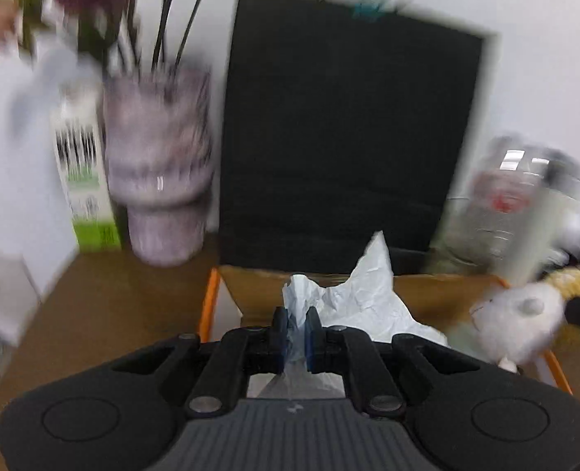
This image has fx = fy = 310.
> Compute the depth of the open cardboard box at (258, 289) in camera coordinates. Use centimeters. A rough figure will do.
about 29 centimeters
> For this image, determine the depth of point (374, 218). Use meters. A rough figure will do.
about 0.33 meters
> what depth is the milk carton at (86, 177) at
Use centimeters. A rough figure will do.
about 32 centimeters
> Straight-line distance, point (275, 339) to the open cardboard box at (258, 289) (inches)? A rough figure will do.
about 8 inches
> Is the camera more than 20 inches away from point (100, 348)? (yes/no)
no
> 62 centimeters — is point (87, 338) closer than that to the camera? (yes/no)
yes
